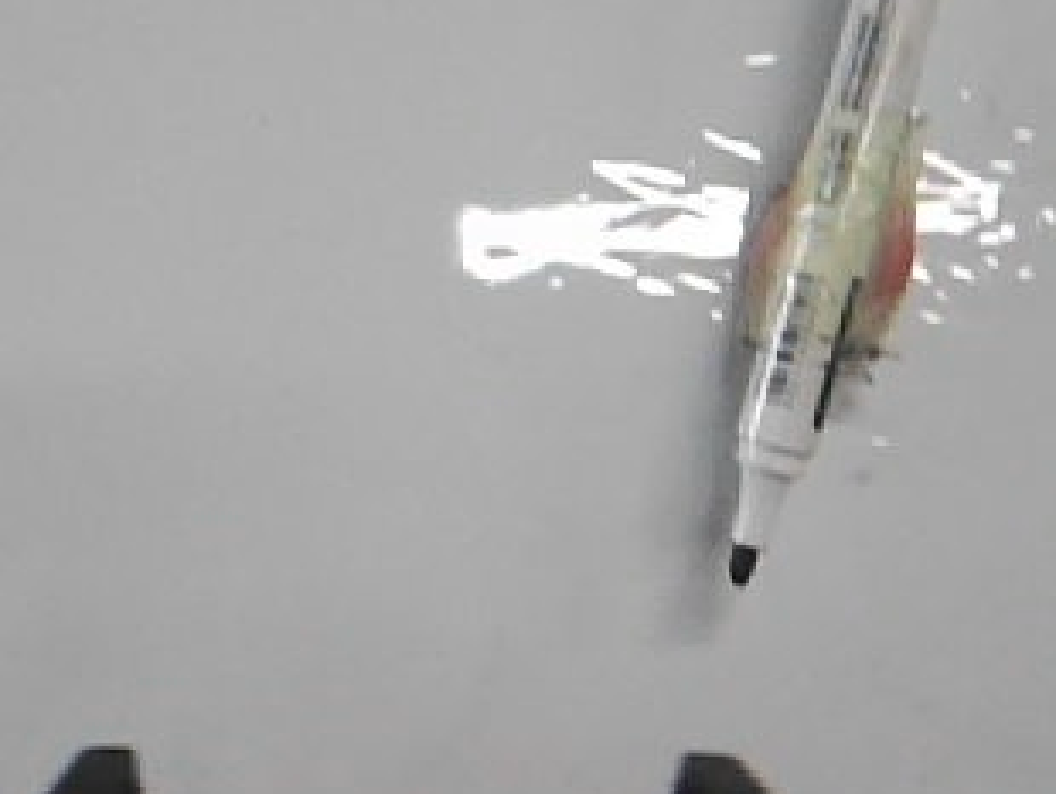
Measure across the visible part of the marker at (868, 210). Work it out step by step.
Actual span: about 2.4 cm
Edges: (791, 182), (912, 227)
Span in pixels = sqrt((912 - 791)^2 + (227 - 182)^2) = 129 px
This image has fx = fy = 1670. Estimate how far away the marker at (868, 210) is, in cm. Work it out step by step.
Depth = focal length * actual span / span in pixels = 1670 * 2.4 / 129 = 31.1 cm
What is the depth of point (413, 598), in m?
0.321
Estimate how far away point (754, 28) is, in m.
0.320
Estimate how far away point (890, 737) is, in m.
0.326
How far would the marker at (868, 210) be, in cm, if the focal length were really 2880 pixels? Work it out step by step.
Depth = focal length * actual span / span in pixels = 2880 * 2.4 / 129 = 53.6 cm
